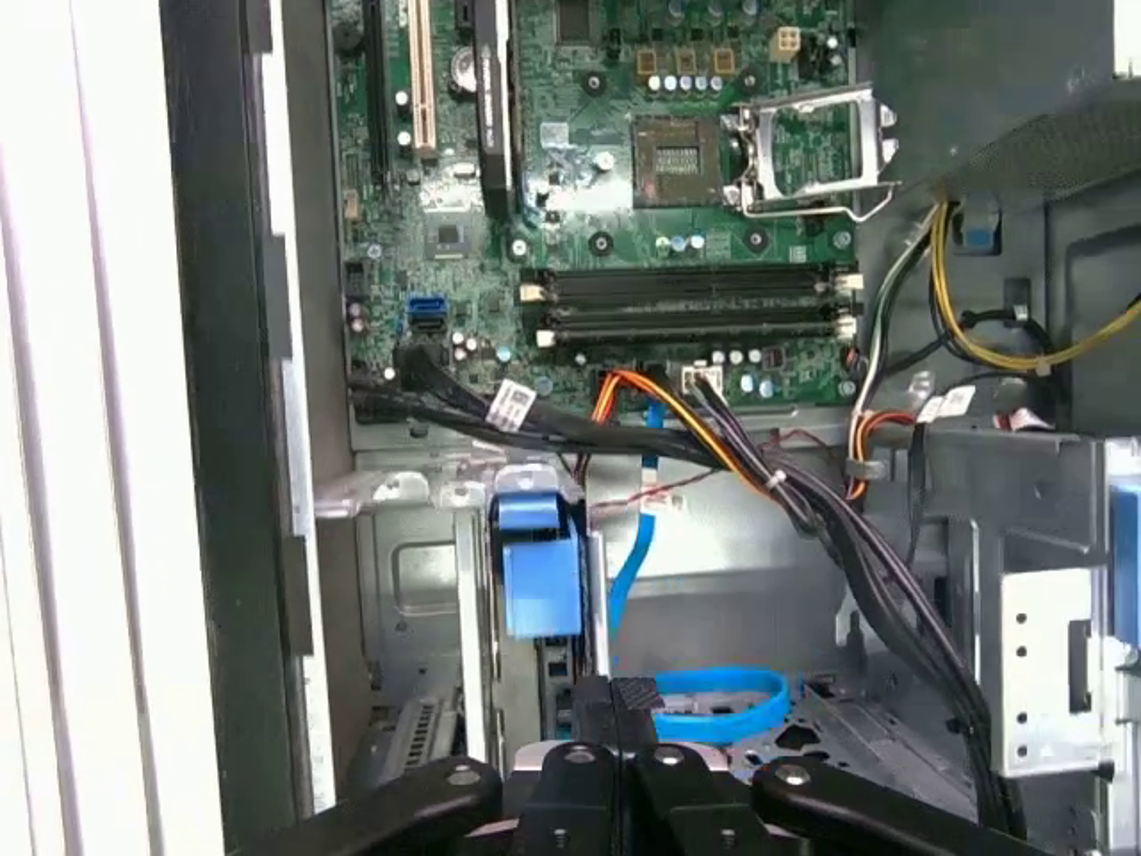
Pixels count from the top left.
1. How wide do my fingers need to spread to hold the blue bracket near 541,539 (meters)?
0.021 m.
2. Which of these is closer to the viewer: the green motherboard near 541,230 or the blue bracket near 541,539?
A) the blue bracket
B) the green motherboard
A) the blue bracket
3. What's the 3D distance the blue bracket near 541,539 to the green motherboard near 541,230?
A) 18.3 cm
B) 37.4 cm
A) 18.3 cm
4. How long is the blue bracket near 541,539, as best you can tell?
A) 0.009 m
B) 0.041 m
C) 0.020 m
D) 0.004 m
B) 0.041 m
